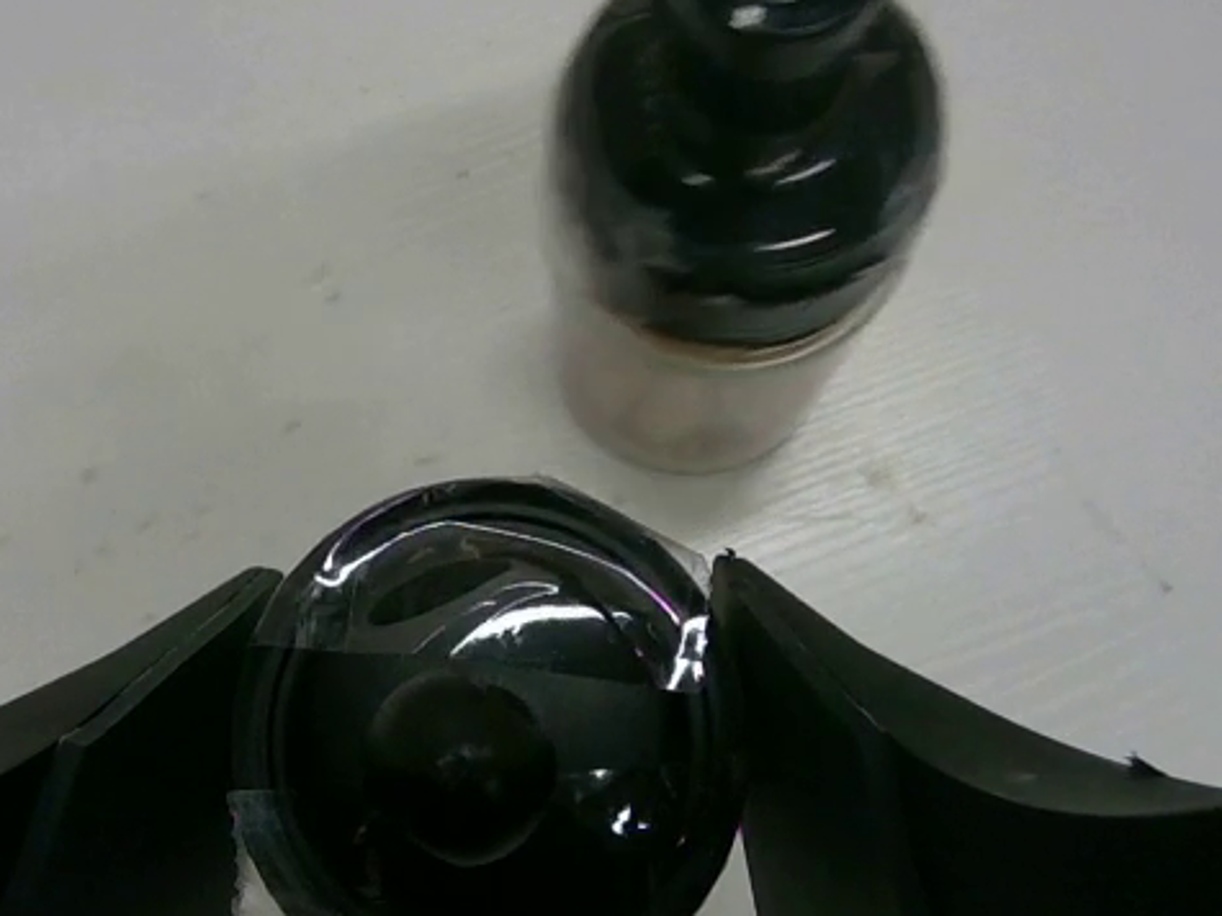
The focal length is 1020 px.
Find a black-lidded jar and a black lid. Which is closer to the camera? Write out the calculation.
Black-lidded jar: pixel (747, 106), depth: about 12.8 cm
Black lid: pixel (490, 724), depth: about 8.8 cm
Depths: 8.8 < 12.8
Closer: black lid
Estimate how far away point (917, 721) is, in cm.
8.6
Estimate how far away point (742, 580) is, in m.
0.129
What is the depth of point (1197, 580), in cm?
22.6
